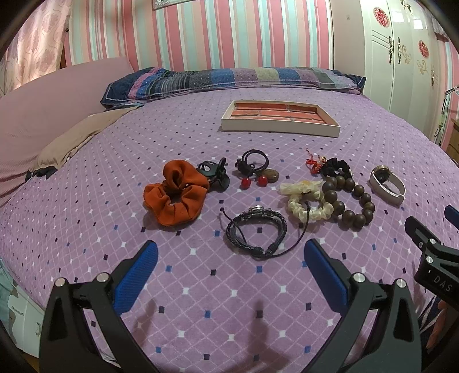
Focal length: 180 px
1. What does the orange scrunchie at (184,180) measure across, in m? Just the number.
0.085
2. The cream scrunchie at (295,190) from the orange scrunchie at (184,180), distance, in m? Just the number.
0.150
